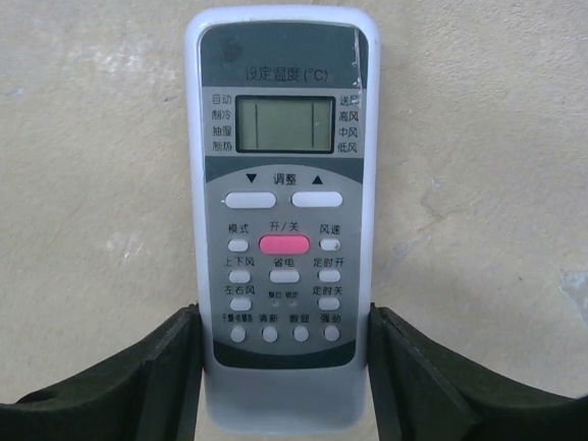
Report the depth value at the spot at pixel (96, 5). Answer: 0.150 meters
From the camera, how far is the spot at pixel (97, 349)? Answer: 0.178 meters
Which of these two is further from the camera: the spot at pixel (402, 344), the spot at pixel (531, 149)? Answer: the spot at pixel (531, 149)
